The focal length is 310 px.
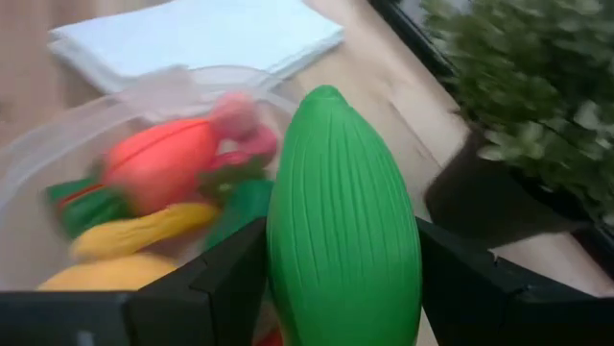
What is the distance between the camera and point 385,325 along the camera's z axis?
0.248 feet

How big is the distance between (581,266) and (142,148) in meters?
0.352

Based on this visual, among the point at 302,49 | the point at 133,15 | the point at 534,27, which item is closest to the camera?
the point at 534,27

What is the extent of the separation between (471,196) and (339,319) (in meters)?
0.157

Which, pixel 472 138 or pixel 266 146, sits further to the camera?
pixel 472 138

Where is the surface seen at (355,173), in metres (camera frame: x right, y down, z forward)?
(0.013, -0.001, 0.082)

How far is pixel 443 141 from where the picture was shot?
0.302 metres

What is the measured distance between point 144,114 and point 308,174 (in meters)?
0.160

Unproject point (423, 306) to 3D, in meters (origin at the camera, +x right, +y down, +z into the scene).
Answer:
(0.034, 0.038, 0.091)

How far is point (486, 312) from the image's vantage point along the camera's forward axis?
0.210 feet

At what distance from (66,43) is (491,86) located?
0.253 meters

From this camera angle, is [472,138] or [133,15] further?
[133,15]

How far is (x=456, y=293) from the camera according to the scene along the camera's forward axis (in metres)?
0.075

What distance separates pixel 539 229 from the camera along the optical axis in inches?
7.03

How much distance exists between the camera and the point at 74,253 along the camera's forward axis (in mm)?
118

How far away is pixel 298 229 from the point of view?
0.259 ft

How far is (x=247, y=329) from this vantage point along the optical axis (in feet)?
0.263
